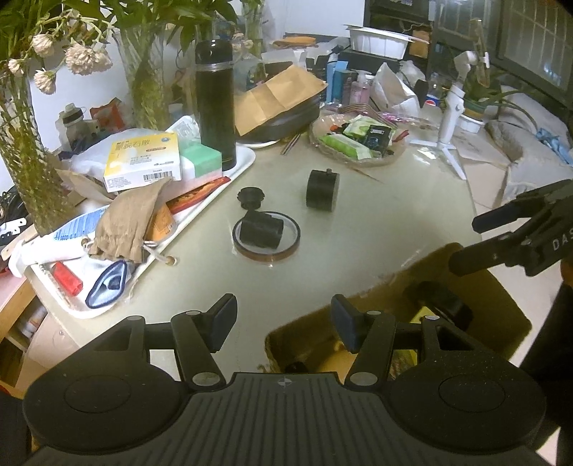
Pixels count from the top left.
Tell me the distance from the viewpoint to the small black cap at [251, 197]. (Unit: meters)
Somewhere near 0.377 m.
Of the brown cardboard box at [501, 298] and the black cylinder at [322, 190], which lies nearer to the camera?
Going with the brown cardboard box.
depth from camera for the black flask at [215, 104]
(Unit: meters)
Depth: 0.387 m.
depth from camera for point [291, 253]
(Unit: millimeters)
339 mm.
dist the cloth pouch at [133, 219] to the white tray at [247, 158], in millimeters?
Estimated: 273 mm.
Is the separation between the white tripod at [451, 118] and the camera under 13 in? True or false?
False
